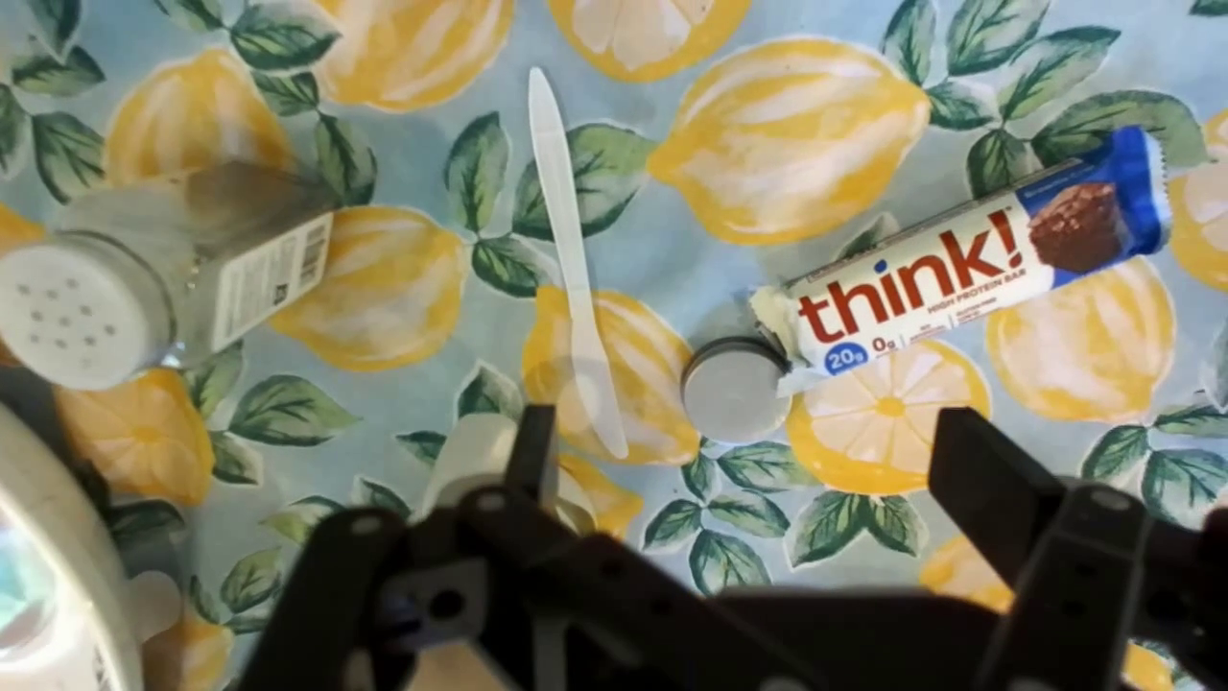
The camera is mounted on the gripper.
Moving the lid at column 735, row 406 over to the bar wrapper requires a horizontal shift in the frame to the right.
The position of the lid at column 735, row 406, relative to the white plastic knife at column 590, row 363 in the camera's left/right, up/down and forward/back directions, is 5.8cm to the right, 1.7cm down and 0.6cm back.
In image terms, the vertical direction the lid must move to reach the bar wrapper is up.
